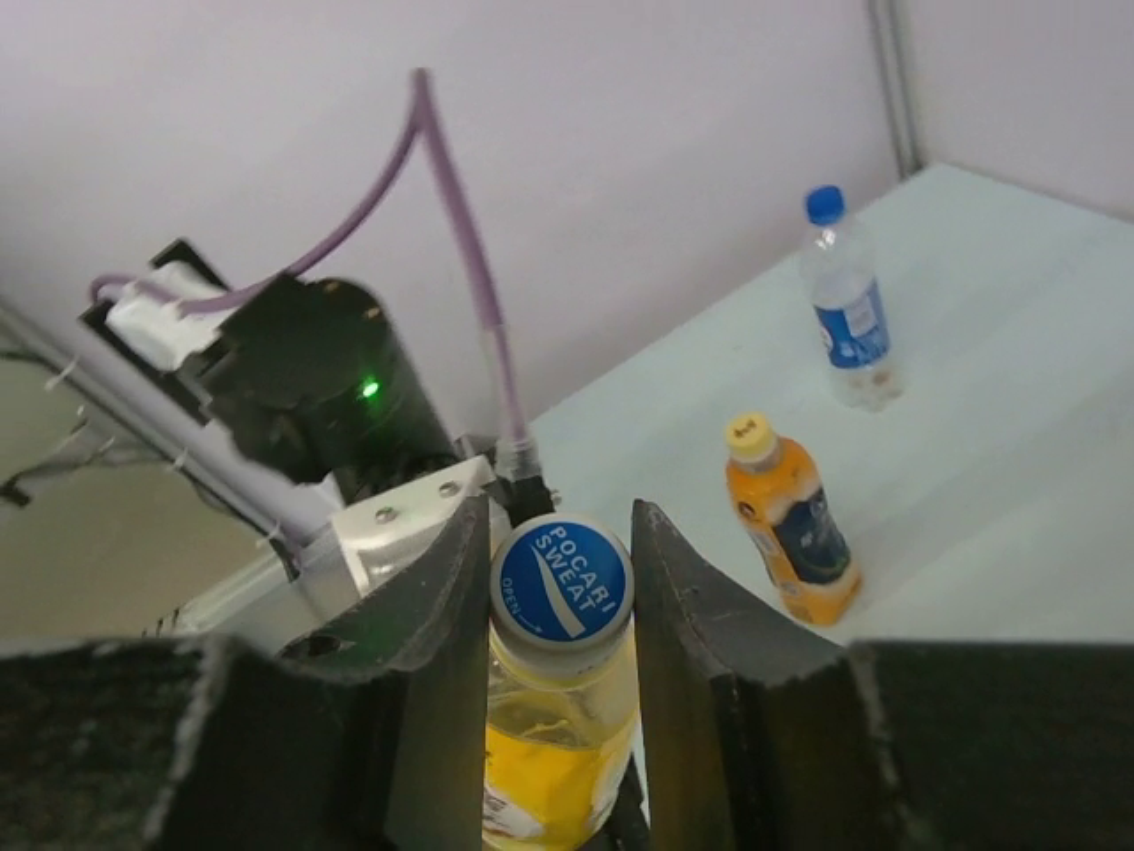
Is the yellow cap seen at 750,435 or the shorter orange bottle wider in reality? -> The shorter orange bottle.
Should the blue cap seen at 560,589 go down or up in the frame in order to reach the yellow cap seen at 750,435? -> Up.
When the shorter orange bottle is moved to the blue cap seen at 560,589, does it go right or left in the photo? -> Left.
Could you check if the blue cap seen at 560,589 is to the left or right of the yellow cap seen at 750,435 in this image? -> Left.
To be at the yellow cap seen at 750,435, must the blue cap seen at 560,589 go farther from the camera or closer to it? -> Farther.
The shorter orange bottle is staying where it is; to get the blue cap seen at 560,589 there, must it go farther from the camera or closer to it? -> Farther.
